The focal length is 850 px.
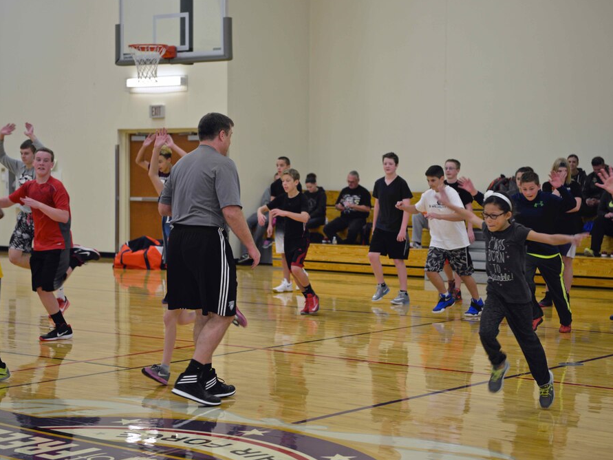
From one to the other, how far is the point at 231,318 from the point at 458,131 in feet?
38.7

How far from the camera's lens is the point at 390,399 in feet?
19.8

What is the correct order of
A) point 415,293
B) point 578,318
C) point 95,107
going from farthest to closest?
1. point 95,107
2. point 415,293
3. point 578,318

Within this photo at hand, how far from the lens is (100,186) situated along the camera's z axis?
60.7 feet

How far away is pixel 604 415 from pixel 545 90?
37.4 ft

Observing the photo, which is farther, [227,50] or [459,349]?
[227,50]

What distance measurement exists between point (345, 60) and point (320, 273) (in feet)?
16.4

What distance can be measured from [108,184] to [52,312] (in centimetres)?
1037

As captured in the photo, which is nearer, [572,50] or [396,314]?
[396,314]

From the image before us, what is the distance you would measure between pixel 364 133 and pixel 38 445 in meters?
13.9

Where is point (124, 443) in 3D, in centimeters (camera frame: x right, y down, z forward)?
(-104, 121, 483)

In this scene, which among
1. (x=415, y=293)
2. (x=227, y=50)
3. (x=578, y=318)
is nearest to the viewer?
(x=578, y=318)

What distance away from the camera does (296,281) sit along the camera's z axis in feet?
34.4

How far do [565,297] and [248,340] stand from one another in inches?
133

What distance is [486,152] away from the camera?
16.6 metres

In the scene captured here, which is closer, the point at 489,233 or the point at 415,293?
the point at 489,233

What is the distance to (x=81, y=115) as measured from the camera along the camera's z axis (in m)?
18.5

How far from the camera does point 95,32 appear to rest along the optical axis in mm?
18278

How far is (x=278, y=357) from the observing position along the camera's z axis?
757 centimetres

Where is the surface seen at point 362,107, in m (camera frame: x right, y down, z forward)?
(1.20, -2.61, 17.99)

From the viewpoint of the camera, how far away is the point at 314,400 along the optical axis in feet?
19.5

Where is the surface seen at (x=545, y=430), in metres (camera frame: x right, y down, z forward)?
(1.48, 1.24, 5.22)

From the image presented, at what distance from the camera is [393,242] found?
11.4 m
